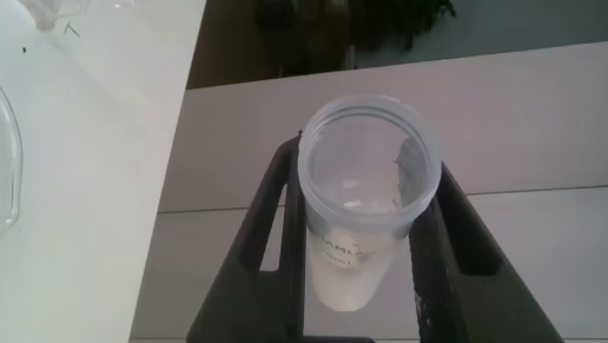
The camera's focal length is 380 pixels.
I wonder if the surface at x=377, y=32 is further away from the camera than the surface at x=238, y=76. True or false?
true

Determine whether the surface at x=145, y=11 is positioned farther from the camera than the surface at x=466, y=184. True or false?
false

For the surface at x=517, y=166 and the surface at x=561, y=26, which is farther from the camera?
Of the surface at x=517, y=166 and the surface at x=561, y=26, the one with the larger depth is the surface at x=561, y=26.

